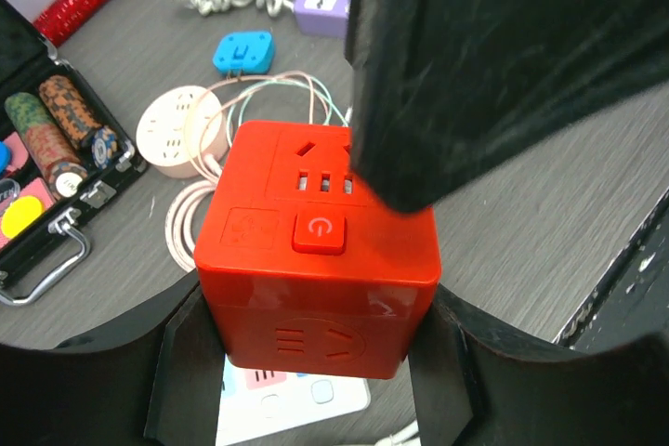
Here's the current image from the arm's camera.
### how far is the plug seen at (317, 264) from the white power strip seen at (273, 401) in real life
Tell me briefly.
Roughly 249 mm in a straight line.

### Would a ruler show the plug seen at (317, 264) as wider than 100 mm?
No.

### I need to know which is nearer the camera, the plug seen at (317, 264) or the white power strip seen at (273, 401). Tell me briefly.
That's the plug.

